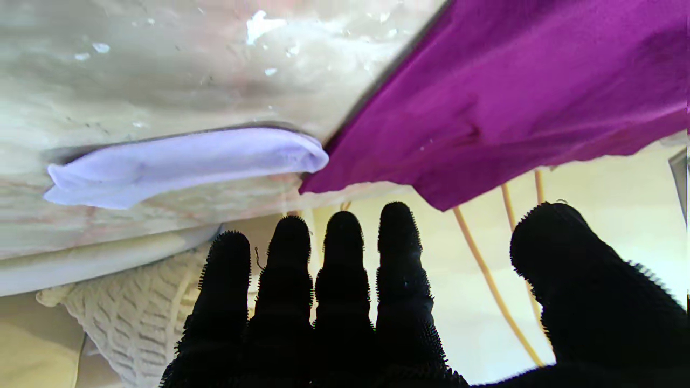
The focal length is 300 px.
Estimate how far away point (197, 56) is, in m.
0.120
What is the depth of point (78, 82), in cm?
12.0
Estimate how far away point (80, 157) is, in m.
0.175
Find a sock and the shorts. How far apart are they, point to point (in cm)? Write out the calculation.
Sock: pixel (183, 161), depth ≈ 19.9 cm
Shorts: pixel (512, 103), depth ≈ 19.0 cm
Offset in the image plane ≈ 22.1 cm
Depth offset = 19.9 − 19.0 = 0.9 cm
Distance = √(offset in the image plane² + depth offset²) = √(22.1² + 0.9²) = 22.1 cm
